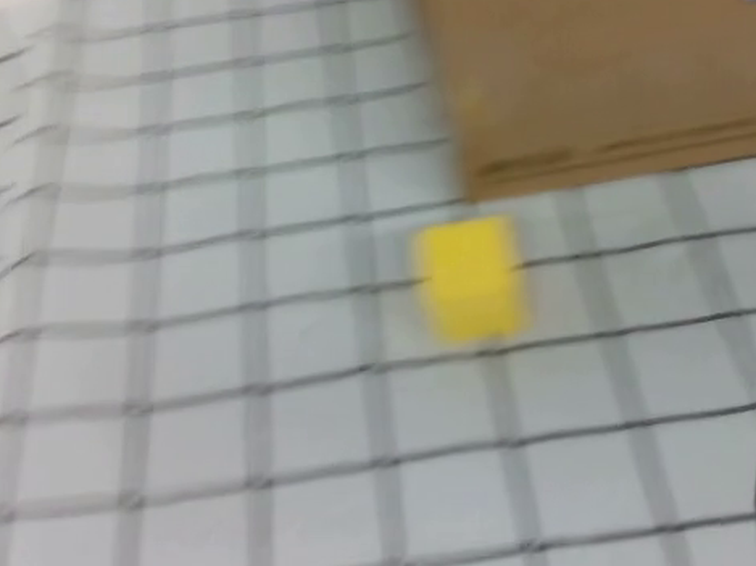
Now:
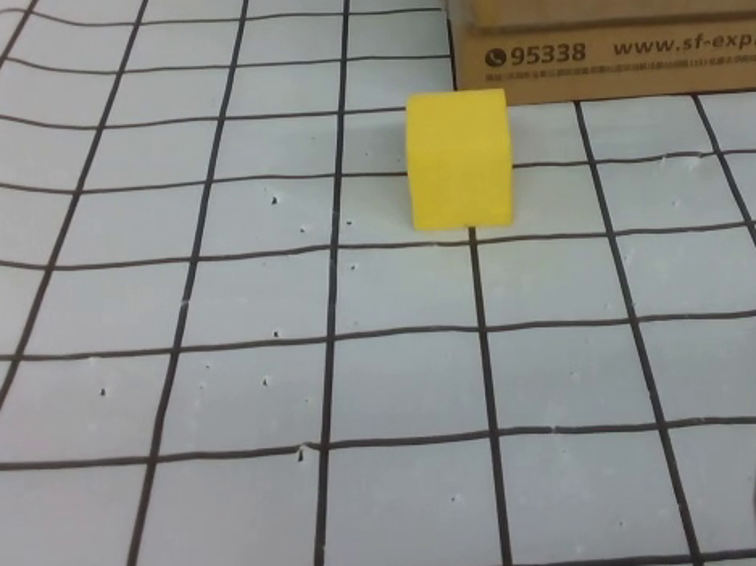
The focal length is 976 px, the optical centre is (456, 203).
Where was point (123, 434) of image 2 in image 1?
out of view
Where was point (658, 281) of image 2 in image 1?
[662, 380]
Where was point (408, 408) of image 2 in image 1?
[454, 530]
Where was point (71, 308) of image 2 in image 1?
[162, 453]
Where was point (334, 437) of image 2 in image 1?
[397, 563]
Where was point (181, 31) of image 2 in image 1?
[206, 135]
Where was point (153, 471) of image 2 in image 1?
out of view
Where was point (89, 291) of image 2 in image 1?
[173, 433]
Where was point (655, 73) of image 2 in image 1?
[640, 159]
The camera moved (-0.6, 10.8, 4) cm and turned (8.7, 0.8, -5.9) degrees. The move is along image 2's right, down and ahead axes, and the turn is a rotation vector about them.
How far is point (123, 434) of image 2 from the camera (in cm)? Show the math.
In image 1: out of view, so can't triangulate
Depth by eye ≈ 28.8 cm
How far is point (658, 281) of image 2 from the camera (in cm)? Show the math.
In image 1: (662, 380)
Lens distortion: small
Corrected for the turn = (662, 380) rotated by (-8.7, -0.8, 5.9) degrees = (628, 558)
Shift in y = 558 - 281 = 277 px
Pixels from centre = 558 - 203 = 355 px
Depth = (focal length × move down - pixels from centre × move ahead) / shift = (976 × 10.8 - 355 × 4) / 277 = (10540.8 - 1420) / 277 = 9120.8 / 277 = 32.9 cm
